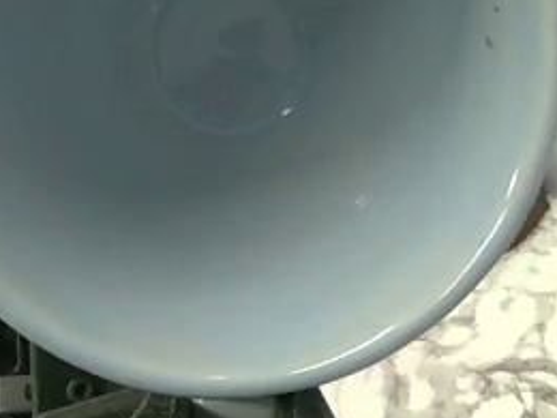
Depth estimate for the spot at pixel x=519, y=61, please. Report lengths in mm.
It's 112 millimeters away.
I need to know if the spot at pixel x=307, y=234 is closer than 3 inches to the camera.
No.
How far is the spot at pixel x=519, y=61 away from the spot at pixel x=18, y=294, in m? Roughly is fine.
Straight line: 0.07 meters.
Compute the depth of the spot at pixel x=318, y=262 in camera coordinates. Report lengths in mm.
Looks like 131 millimeters.
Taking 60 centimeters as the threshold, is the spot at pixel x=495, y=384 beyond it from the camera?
Yes.
